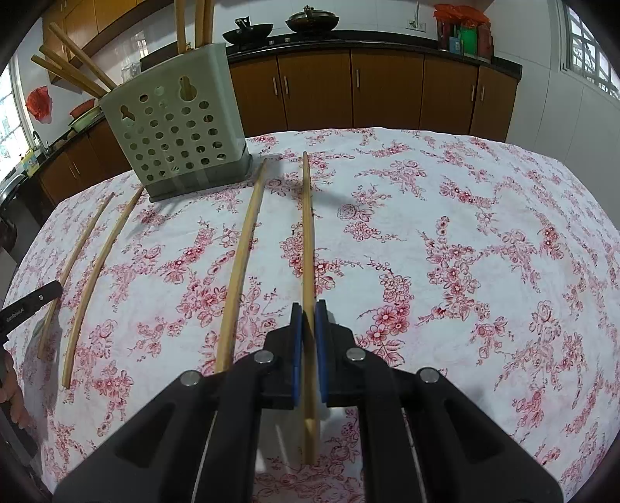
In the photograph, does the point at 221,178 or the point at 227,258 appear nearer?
the point at 227,258

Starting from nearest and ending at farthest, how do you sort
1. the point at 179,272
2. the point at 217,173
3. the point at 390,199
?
the point at 179,272
the point at 390,199
the point at 217,173

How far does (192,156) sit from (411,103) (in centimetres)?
137.4

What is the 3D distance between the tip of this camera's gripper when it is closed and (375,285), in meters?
0.045

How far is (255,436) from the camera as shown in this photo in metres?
0.048

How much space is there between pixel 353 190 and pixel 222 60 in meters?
0.173

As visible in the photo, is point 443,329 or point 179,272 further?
point 179,272

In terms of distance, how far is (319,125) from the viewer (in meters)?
1.248

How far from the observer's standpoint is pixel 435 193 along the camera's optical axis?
197 mm

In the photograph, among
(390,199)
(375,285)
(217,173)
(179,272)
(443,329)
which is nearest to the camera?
(443,329)

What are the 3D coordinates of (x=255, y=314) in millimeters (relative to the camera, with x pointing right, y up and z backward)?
(-32, -37, -136)

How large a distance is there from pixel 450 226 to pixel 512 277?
0.068m

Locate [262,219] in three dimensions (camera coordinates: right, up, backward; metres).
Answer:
(-0.038, 0.027, -0.192)

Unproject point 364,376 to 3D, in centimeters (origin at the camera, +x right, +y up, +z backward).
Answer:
(1.8, -3.9, -6.7)

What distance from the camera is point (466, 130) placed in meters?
1.159

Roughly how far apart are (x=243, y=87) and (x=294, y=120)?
1.186ft

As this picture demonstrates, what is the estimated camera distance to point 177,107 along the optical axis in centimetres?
16.0

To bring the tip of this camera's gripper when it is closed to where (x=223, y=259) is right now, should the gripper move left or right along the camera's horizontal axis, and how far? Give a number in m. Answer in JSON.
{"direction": "left", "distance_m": 0.063}

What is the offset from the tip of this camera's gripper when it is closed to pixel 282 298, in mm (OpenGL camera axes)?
(-17, 9, -12)

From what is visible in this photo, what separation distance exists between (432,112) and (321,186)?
1.402 metres

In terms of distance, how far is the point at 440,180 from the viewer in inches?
8.29

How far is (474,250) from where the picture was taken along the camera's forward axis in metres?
0.149

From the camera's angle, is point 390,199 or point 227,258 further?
point 390,199

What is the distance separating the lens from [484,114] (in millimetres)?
1033

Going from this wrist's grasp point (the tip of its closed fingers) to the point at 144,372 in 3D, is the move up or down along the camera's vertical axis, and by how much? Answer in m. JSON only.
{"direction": "down", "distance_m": 0.041}

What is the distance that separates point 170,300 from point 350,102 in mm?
1354

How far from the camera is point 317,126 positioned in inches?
49.28
